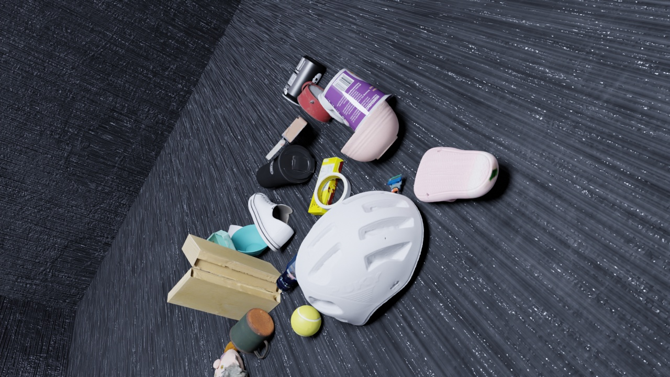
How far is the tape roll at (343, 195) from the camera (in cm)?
116.4
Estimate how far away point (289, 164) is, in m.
1.333
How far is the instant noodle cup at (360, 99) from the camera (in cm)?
112.7
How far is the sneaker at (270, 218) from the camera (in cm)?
134.7
